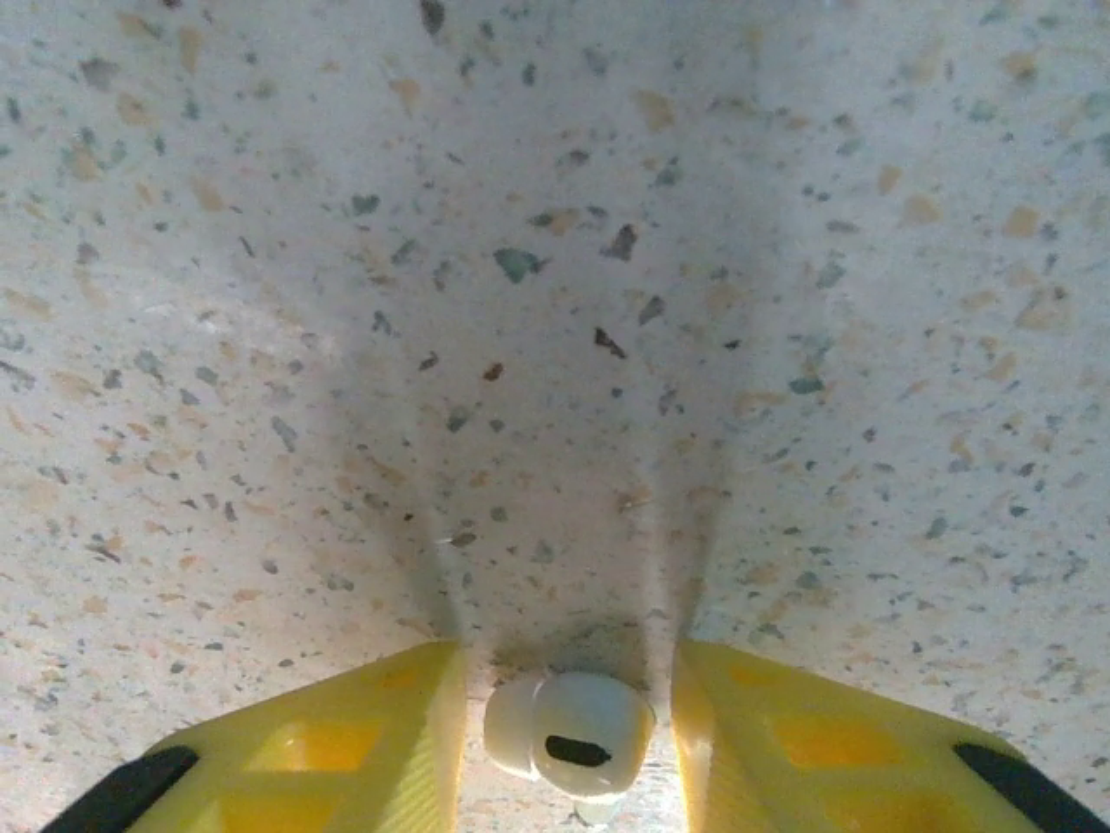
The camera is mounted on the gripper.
Width of the white earbud located at [568, 731] please. [centimetres] -> about 1.4 centimetres
What size is the white earbud located at [568, 731] along its longest edge in centimetres? -> about 2.1 centimetres
